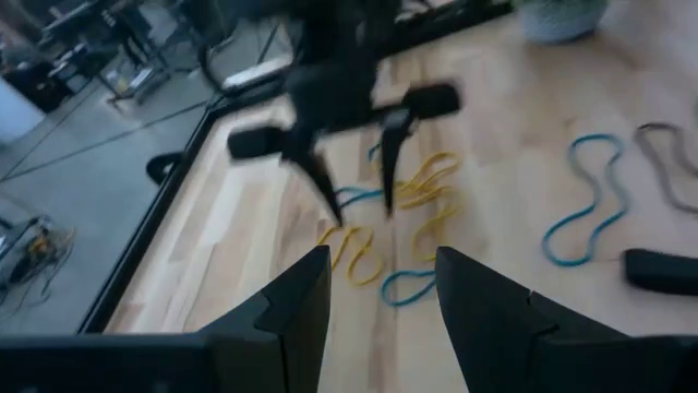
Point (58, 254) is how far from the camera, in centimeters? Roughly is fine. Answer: around 239 centimeters
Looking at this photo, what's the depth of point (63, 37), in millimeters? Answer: around 3560 millimeters
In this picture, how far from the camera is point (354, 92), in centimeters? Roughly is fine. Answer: around 22 centimeters
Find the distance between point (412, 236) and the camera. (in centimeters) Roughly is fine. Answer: around 33 centimeters
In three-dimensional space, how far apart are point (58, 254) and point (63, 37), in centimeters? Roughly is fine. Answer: around 252 centimeters
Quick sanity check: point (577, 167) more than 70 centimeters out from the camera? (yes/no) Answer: no
